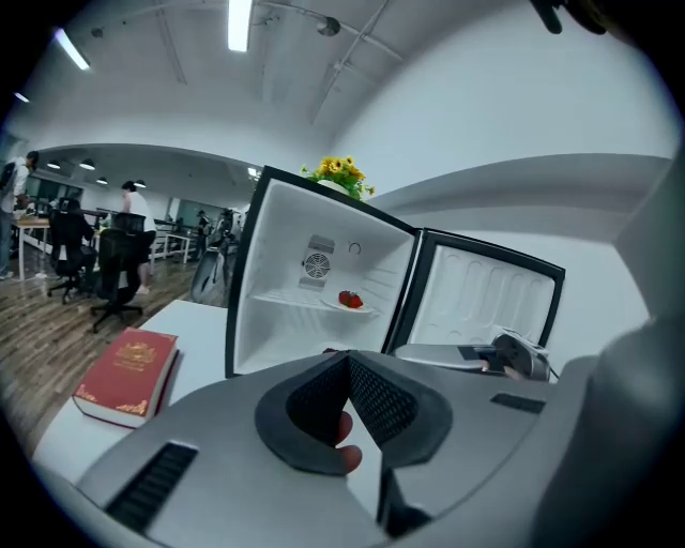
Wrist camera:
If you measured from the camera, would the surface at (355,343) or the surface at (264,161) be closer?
The surface at (355,343), it seems.
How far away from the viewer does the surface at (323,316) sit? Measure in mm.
584 millimetres.
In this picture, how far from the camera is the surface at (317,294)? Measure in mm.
554 millimetres from the camera.
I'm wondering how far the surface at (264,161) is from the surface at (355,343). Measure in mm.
Roughly 2576 millimetres.
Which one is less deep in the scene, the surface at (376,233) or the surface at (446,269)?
That's the surface at (446,269).
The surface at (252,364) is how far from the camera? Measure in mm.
That's 326 millimetres.
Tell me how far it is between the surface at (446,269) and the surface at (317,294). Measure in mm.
It's about 407 millimetres.
